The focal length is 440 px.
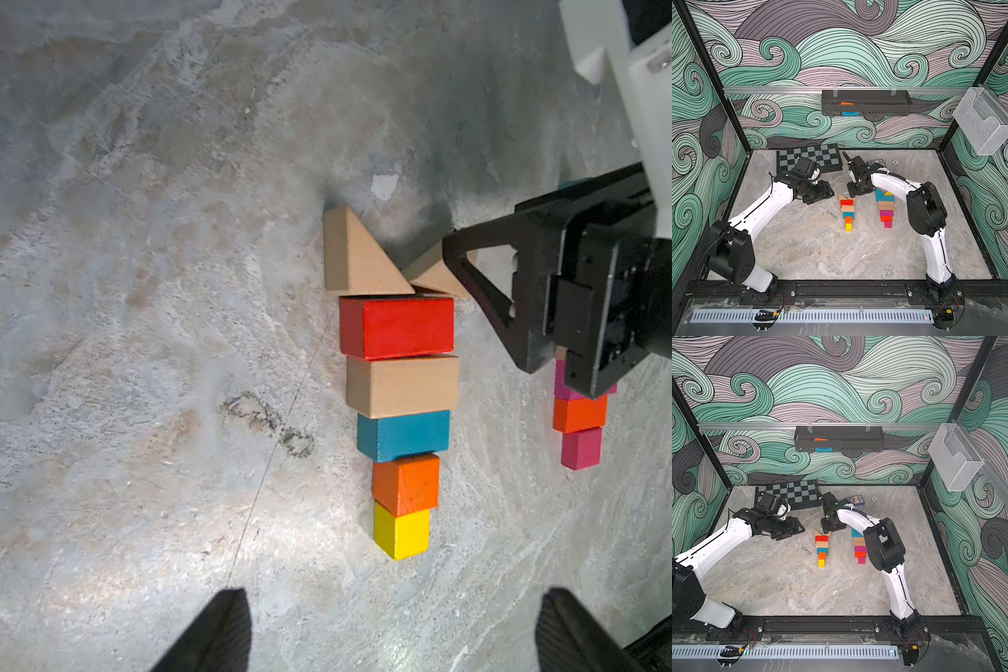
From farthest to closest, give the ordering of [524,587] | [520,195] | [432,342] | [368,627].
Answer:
[524,587] > [520,195] > [368,627] > [432,342]

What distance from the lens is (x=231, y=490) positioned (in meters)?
0.23

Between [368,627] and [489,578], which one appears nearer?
[368,627]

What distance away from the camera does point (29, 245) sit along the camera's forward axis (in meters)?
0.20

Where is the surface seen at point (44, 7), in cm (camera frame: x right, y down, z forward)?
(-11.0, -11.8, 19.2)

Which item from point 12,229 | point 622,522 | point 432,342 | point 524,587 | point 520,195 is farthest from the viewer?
point 622,522

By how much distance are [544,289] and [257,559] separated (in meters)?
0.20

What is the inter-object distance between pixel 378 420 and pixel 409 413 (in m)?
0.02

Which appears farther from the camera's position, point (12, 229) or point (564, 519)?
point (564, 519)

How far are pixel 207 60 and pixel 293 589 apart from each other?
0.841 feet

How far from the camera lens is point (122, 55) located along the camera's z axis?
7.98 inches

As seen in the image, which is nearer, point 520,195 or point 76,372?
point 76,372

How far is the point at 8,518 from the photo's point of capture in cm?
19.7

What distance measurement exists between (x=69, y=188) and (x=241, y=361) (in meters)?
0.10

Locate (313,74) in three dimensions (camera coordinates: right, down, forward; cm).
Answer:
(-1.0, -12.4, 23.5)

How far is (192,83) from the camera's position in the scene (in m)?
0.21

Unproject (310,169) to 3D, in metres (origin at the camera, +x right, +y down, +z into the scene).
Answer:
(-0.011, -0.081, 0.239)

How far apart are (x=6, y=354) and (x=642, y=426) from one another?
46.4 centimetres

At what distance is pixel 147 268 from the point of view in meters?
0.21

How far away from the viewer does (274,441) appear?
24.2cm

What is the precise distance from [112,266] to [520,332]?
0.603ft

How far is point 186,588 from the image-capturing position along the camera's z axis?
0.748 ft

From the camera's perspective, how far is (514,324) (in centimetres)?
20.7
